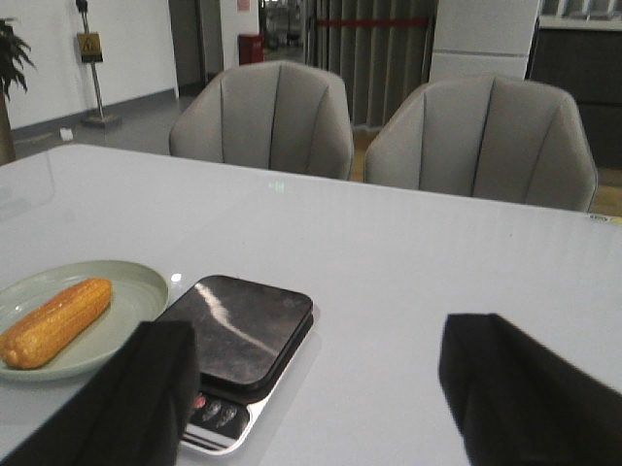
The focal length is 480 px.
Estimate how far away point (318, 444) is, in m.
0.389
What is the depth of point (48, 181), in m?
0.935
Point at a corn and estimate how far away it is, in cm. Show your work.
Pixel: (35, 339)
Endpoints: (43, 303), (71, 339)
Size in the image = sqrt((71 - 43)^2 + (339 - 303)^2) = 46 px
Actual size: about 4.7 cm
Depth = focal length * actual size / size in the image = 480 * 4.7 / 46 = 49.0 cm
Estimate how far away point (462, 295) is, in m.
0.586
